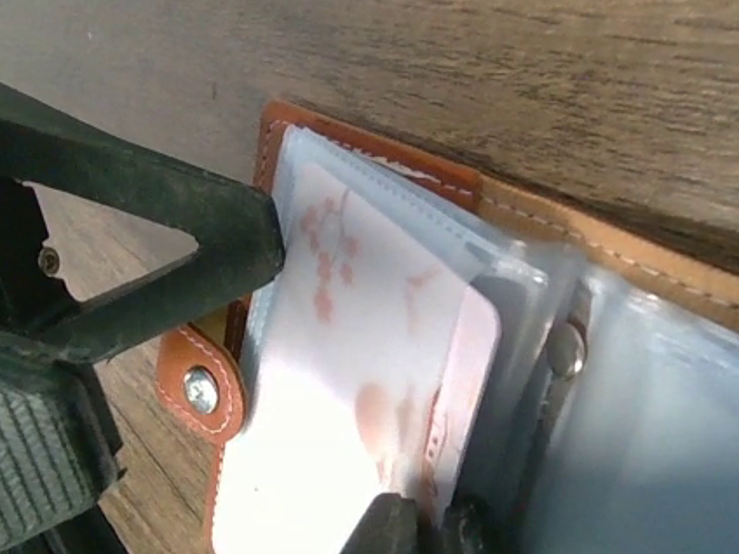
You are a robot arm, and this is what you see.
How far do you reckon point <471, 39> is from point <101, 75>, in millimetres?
Roughly 146 mm
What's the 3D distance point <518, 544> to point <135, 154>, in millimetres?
Roughly 85 mm
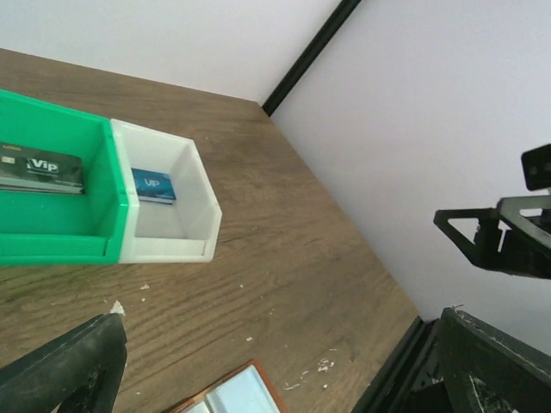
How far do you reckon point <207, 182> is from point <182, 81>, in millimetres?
Roughly 411 mm
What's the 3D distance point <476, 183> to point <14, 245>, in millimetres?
Roughly 797 mm
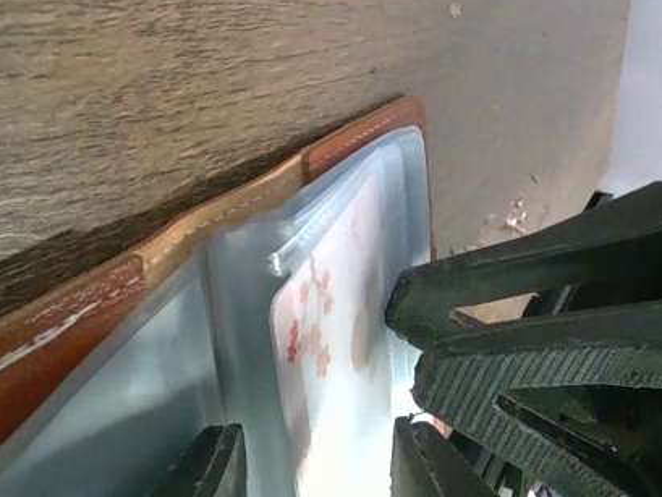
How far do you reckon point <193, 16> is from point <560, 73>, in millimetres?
Roughly 284 mm
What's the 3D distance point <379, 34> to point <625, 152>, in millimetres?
Roughly 591 mm
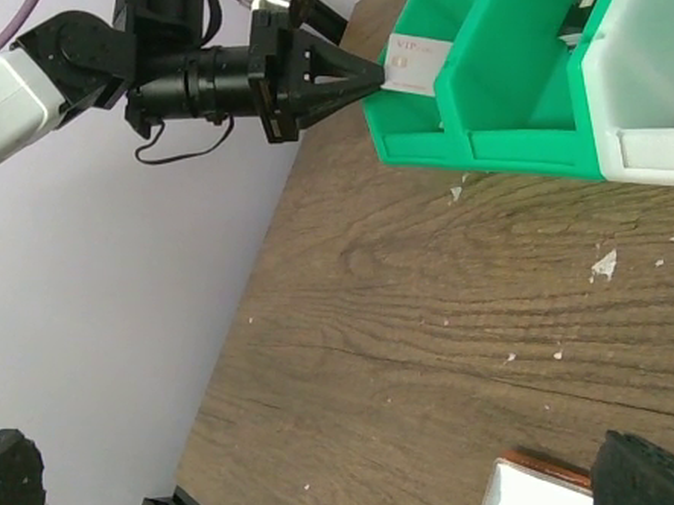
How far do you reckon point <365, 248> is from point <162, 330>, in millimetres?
Roughly 341 mm
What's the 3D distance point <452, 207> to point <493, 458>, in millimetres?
Roughly 206 mm
